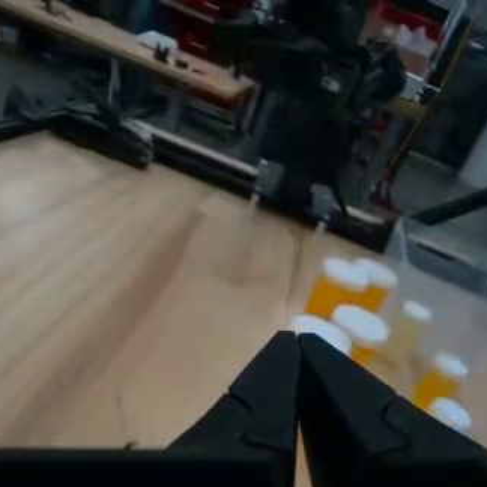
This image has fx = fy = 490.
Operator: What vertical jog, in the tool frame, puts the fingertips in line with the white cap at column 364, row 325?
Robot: 0.110 m down
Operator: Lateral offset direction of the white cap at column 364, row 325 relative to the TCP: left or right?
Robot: Right
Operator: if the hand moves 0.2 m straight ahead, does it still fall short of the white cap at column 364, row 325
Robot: Yes
